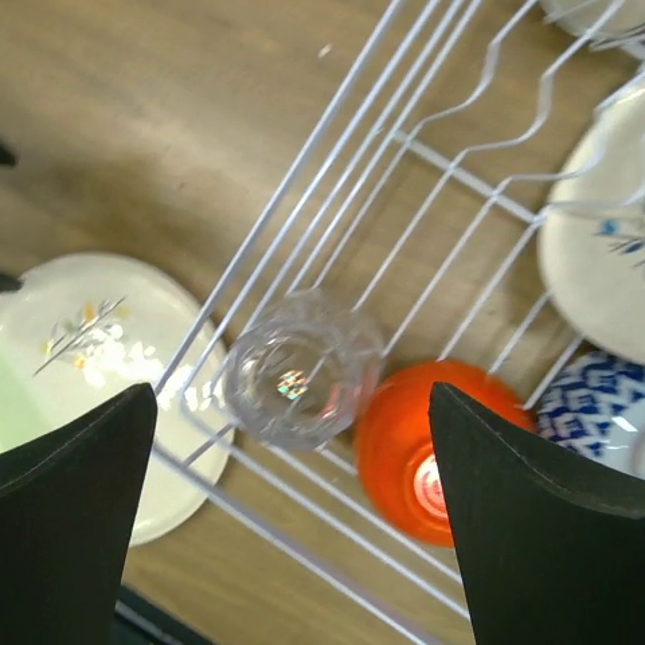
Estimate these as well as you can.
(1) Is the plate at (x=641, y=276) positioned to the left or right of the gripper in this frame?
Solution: right
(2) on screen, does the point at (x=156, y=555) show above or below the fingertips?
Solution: below
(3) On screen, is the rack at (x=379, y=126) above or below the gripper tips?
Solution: above
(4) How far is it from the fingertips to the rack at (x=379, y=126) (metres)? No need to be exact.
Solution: 0.22 metres
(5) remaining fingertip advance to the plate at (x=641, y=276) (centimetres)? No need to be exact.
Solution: 12 centimetres
